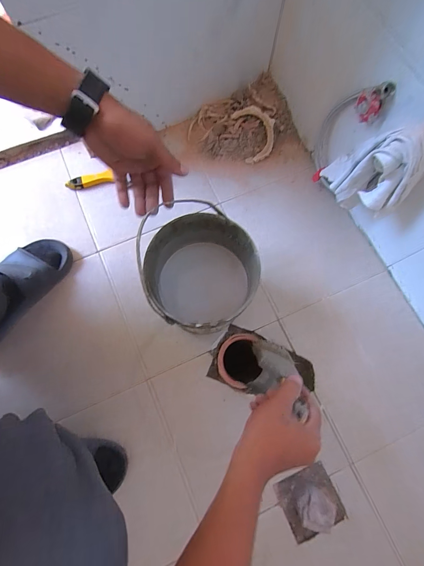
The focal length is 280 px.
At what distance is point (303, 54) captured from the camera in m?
0.613

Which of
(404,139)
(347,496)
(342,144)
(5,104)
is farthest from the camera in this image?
(5,104)

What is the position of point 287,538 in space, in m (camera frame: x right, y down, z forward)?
(0.138, 0.466, 0.512)

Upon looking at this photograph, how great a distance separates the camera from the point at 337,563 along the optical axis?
1.640 feet

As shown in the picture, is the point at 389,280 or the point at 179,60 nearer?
the point at 389,280

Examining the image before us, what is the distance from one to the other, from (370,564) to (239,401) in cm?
35.7

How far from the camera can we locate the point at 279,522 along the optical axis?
522 millimetres

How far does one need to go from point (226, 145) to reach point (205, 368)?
0.538 m

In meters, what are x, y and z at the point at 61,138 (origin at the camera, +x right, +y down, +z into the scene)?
(-0.382, -0.366, 0.710)

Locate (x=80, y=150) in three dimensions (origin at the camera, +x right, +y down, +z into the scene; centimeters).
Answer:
(-33.3, -33.5, 71.0)

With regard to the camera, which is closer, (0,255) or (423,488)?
(423,488)

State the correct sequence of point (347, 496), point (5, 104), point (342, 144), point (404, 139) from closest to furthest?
1. point (404, 139)
2. point (347, 496)
3. point (342, 144)
4. point (5, 104)

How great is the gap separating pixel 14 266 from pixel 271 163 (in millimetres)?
627

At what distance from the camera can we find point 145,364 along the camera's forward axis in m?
0.569

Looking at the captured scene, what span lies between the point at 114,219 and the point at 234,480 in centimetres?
55.1

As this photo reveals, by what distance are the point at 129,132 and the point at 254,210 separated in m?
0.392

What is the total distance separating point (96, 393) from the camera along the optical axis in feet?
1.832

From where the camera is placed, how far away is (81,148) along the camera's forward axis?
0.708 metres

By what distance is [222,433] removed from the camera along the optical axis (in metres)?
0.546

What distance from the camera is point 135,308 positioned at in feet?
1.952

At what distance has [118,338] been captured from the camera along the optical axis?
23.08 inches

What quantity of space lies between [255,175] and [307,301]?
0.333m

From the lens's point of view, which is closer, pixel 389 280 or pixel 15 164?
pixel 389 280
